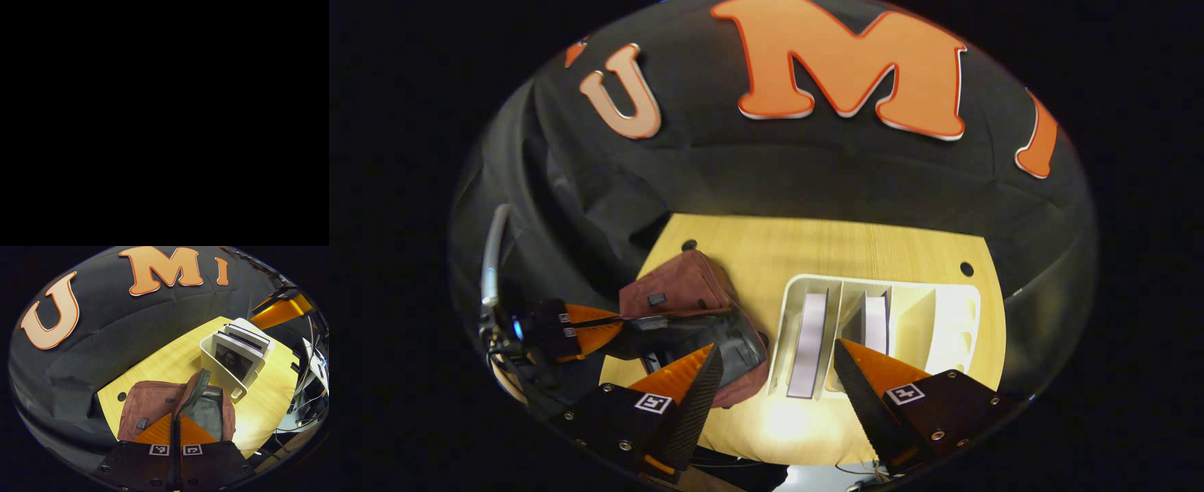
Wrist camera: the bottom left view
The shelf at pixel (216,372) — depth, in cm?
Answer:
33.2 centimetres.
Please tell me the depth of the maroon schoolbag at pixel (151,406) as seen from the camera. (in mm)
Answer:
317 millimetres.
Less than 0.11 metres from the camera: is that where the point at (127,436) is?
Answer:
No.
